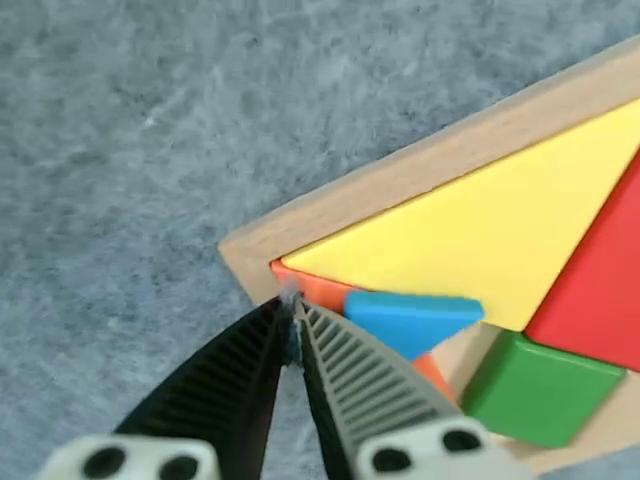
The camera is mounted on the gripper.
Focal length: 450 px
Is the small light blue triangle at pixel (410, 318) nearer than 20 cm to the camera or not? Yep
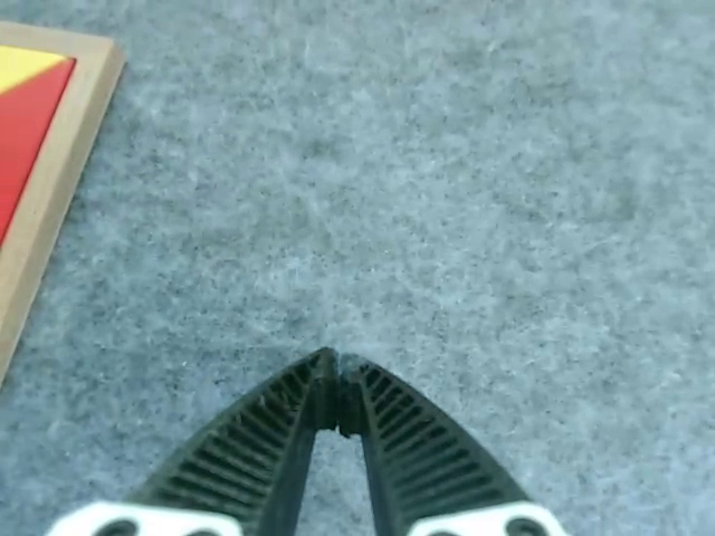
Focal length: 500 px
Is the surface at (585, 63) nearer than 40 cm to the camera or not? Yep
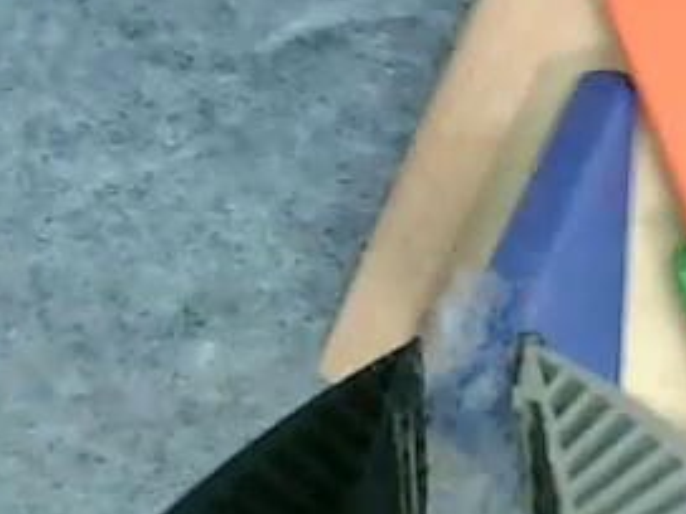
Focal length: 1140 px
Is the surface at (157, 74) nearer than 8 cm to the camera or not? Nope
